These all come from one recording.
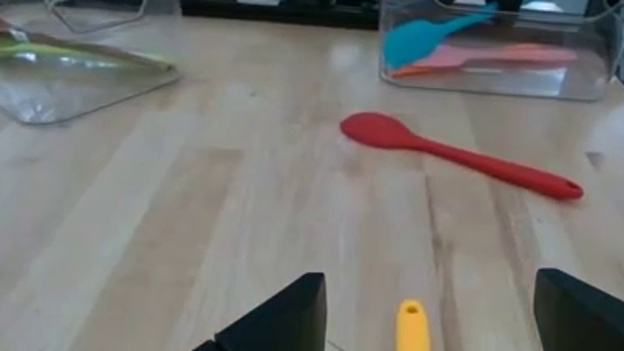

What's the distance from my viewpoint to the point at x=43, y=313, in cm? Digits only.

28.3

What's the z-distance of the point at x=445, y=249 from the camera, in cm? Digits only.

31.8

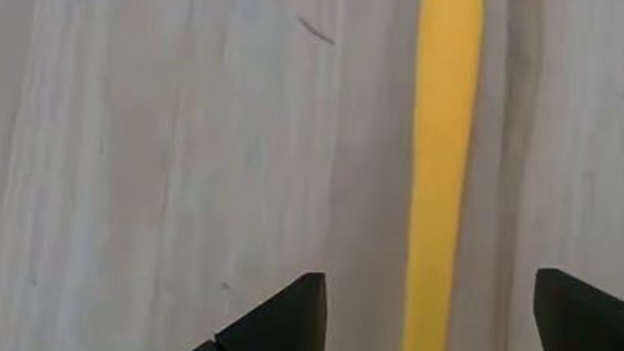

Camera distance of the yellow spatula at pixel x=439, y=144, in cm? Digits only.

13.3

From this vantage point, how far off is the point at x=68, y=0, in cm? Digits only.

16.3

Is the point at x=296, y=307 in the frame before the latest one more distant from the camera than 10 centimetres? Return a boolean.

False

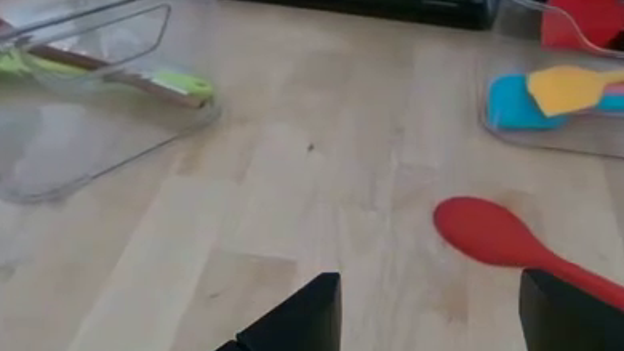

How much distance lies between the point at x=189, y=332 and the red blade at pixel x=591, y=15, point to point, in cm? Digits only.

32.5

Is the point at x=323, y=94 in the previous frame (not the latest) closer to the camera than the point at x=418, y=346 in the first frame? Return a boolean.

True

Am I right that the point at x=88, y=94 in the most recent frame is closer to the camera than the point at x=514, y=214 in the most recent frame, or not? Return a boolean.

False

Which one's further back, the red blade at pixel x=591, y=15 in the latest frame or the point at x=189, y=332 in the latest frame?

red blade at pixel x=591, y=15 in the latest frame

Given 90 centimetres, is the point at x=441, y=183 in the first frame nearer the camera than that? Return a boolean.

True

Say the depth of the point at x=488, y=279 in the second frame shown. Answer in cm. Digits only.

13.3

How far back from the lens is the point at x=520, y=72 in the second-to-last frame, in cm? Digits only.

14.0

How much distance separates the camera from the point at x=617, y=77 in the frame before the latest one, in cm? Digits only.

13.6

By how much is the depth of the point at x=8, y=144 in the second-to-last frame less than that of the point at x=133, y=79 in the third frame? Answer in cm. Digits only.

19.6

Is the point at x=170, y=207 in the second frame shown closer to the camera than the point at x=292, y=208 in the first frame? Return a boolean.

True

